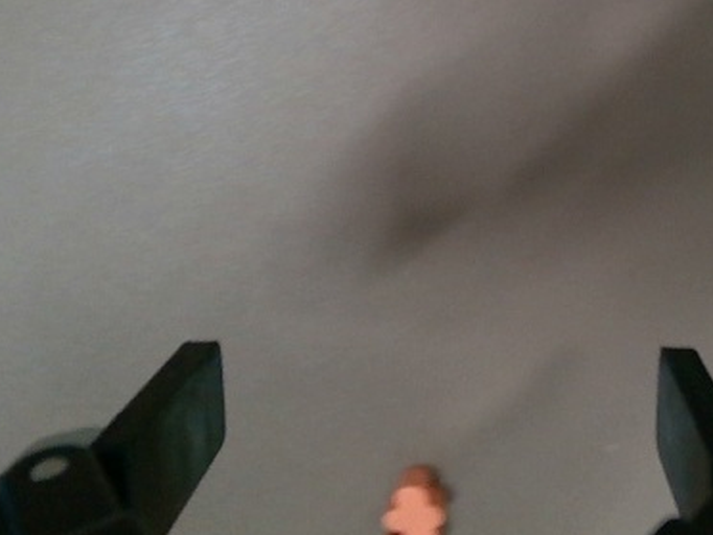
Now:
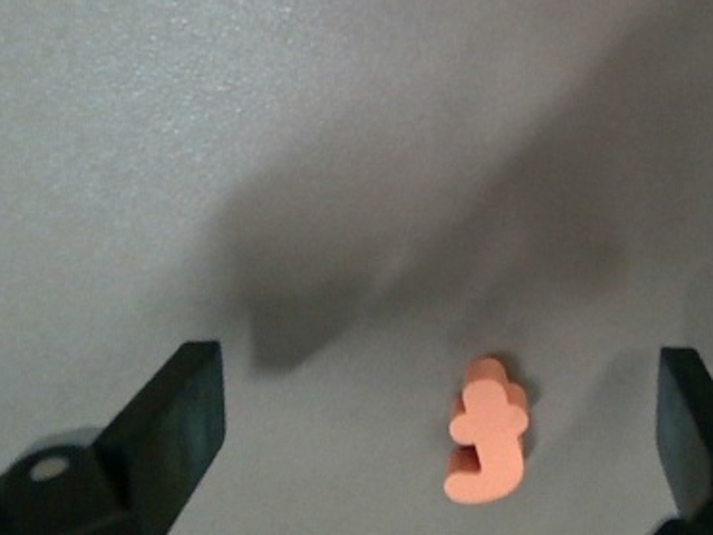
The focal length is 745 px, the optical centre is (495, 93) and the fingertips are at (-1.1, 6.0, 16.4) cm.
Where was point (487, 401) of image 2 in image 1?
[413, 503]
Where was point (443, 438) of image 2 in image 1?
[381, 520]
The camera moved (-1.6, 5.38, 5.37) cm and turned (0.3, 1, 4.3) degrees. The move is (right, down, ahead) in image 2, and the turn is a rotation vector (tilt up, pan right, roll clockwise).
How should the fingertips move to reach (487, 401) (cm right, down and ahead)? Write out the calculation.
In image 1: (413, 503)
Lens distortion: small
With the camera's turn undone = (413, 503) rotated by (-0.3, -1, -4.3) degrees = (431, 514)
Disparity in y = 514 - 401 = 113 px
Pixels from centre = 514 - 93 = 421 px
Depth = (focal length * move down - pixels from centre * move ahead) / disparity = (745 * 5.38 - 421 * 5.37) / 113 = (4008.1 - 2260.77) / 113 = 1747.33 / 113 = 15.5 cm
Right of the camera = (x - centre x) * depth / focal length = (487 - 495) * 15.5 / 745 = -0.2 cm
Down from the camera = (y - centre y) * depth / focal length = (401 - 93) * 15.5 / 745 = 6.4 cm
From the fingertips = (right, down, depth) - fingertips = (-0.2, 6.4, 15.5) - (-1.1, 6.0, 16.4) = (0.9, 0.4, -0.9) cm
Would closing now pinch that exact spot? yes
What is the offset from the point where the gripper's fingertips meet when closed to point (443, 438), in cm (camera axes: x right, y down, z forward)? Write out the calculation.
In image 1: (381, 520)
Lens distortion: small
With the camera's turn undone = (381, 520) rotated by (-0.3, -1, -4.3) degrees = (400, 534)
Disparity in y = 534 - 438 = 96 px
Pixels from centre = 534 - 93 = 441 px
Depth = (focal length * move down - pixels from centre * move ahead) / disparity = (745 * 5.38 - 441 * 5.37) / 96 = (4008.1 - 2368.17) / 96 = 1639.93 / 96 = 17.1 cm
Right of the camera = (x - centre x) * depth / focal length = (443 - 495) * 17.1 / 745 = -1.2 cm
Down from the camera = (y - centre y) * depth / focal length = (438 - 93) * 17.1 / 745 = 7.9 cm
From the fingertips = (right, down, depth) - fingertips = (-1.2, 7.9, 17.1) - (-1.1, 6.0, 16.4) = (-0.1, 1.9, 0.7) cm
Would closing now pinch that exact spot? no
